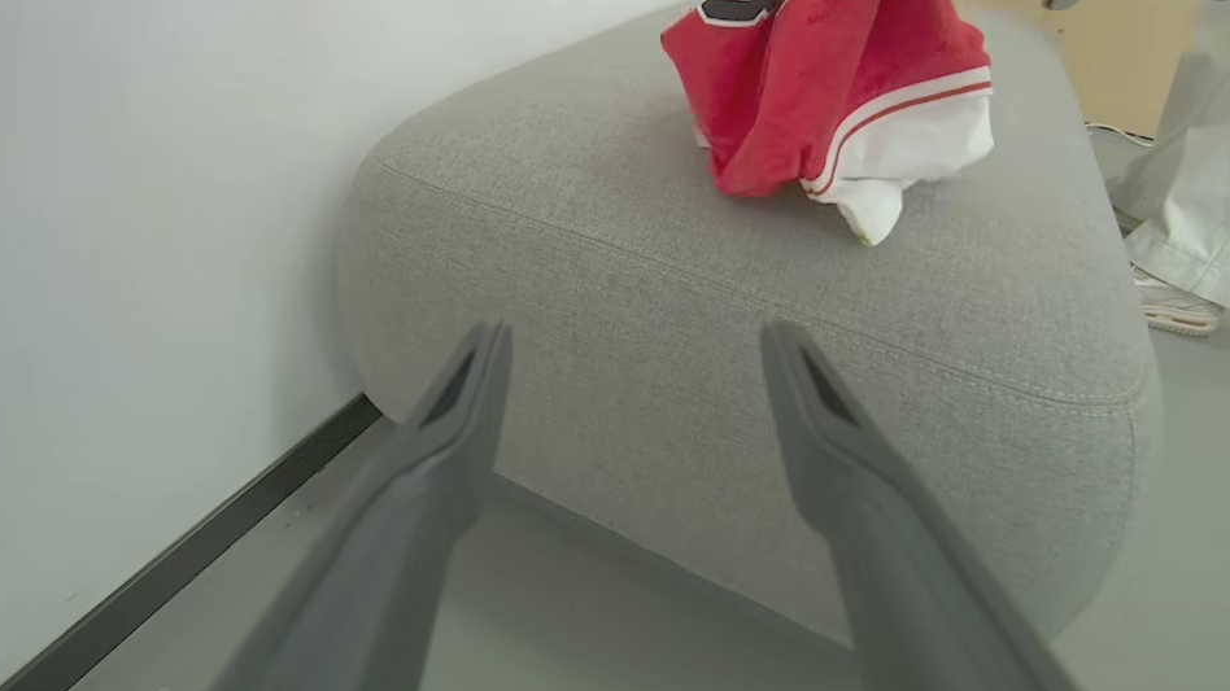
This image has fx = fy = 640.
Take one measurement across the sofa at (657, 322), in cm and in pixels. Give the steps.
Physical size ≈ 54.0 cm
Endpoints: (341, 320), (1146, 327)
Size in pixels = √((1146 − 341)² + (327 − 320)²) = 805 px
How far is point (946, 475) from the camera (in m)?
0.326
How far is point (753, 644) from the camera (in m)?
0.512
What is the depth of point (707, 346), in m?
0.360
